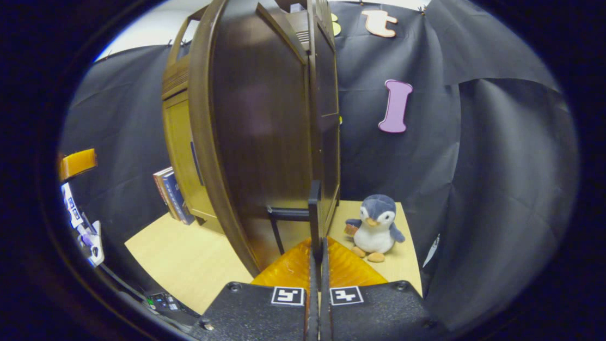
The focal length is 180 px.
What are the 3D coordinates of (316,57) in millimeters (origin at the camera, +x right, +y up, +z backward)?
(22, 262, -284)

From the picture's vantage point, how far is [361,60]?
0.669 m

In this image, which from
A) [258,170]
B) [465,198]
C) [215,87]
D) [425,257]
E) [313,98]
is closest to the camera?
[215,87]

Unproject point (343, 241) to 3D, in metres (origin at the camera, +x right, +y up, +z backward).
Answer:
(0.140, -0.283, -0.554)

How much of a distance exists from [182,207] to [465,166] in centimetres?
140.3

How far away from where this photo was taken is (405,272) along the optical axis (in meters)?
0.360

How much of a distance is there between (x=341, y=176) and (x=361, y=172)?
11.4cm

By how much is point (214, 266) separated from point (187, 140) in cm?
47.9

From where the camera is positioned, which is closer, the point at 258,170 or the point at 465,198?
the point at 258,170

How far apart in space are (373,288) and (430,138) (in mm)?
956

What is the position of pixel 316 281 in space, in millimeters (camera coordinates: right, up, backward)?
(6, -74, -82)

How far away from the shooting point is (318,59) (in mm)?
303

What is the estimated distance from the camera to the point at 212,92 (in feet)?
0.262

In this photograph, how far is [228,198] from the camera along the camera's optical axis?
103 mm

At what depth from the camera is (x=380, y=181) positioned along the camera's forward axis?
89.6 cm

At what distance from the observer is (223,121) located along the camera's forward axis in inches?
3.72

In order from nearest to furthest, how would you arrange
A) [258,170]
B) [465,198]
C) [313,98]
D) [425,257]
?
[258,170], [313,98], [465,198], [425,257]

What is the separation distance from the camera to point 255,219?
0.434 feet

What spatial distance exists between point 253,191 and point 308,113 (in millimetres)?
231

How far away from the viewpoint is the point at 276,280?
0.268ft

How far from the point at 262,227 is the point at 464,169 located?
959 mm

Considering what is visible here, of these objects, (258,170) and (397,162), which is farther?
(397,162)

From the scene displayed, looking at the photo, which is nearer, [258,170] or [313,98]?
[258,170]
